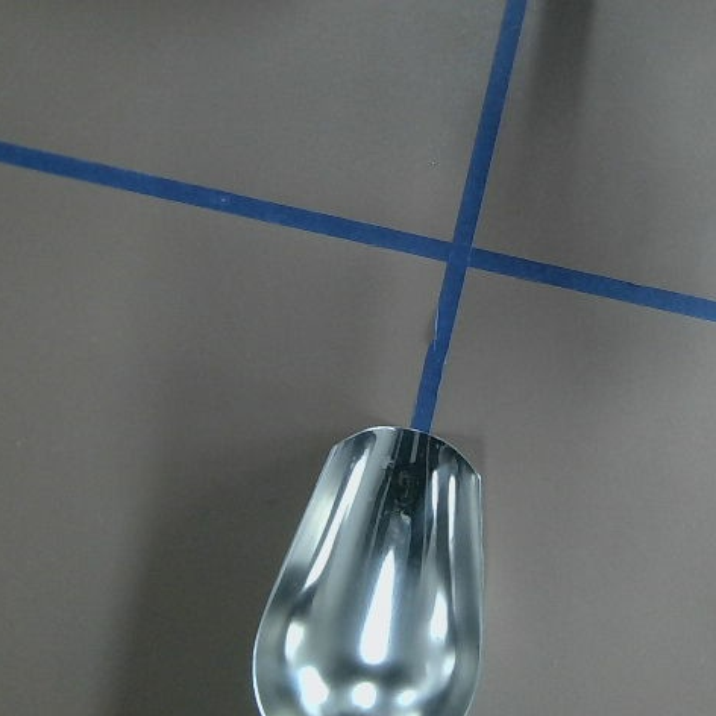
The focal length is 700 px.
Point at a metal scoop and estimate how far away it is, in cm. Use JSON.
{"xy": [369, 636], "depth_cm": 30.6}
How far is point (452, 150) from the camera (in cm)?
34.5
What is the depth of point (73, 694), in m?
0.331
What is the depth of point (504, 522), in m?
0.341
